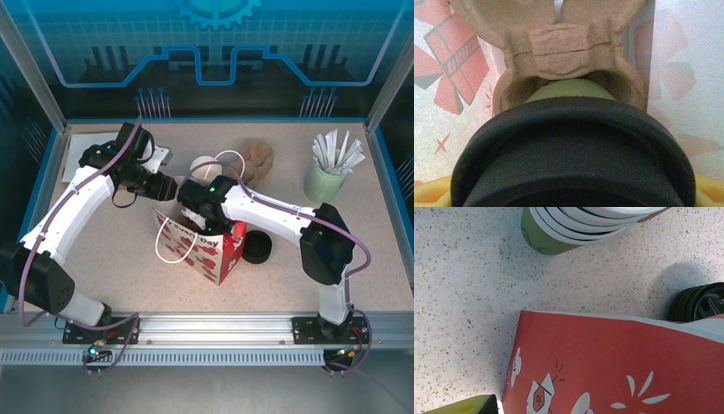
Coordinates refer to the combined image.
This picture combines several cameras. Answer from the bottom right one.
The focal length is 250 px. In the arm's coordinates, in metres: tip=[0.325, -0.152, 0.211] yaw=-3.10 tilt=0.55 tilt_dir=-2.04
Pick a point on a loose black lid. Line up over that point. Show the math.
Loose black lid: at (712, 300)
Spot straight below the gripper: (500, 346)
Error right in the image ~ 0.255 m
Error up in the image ~ 0.053 m
Image right, in the arm's axes = (cos(yaw), sin(yaw)) = (cos(-3.10), sin(-3.10)) = (-0.999, -0.042)
Image up, in the arm's axes = (-sin(yaw), cos(yaw)) = (0.042, -0.999)
Move = error right * image right + error up * image up = 0.255 * (-0.999, -0.042) + 0.053 * (0.042, -0.999) = (-0.253, -0.064) m
Target = tip + move = (0.325, -0.152) + (-0.253, -0.064) = (0.072, -0.216) m
Distance to move = sqrt((-0.253)**2 + (-0.064)**2) = 0.261 m
Lined up before moving (within 0.02 m)? 0.261 >= 0.02, so no
